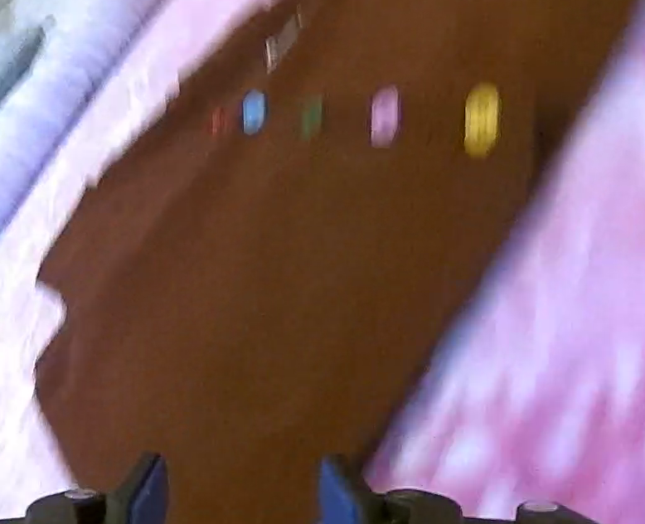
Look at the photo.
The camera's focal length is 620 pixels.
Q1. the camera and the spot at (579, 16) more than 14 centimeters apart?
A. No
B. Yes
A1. B.

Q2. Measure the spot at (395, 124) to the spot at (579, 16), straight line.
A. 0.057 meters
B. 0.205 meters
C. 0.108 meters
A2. C.

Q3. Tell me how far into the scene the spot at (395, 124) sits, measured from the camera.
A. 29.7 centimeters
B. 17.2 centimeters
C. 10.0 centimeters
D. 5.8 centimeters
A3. A.

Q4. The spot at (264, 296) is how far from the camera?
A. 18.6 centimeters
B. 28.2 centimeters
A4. B.

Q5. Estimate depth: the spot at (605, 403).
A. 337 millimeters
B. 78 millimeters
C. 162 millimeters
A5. C.

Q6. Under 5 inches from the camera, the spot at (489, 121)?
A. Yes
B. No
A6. B.

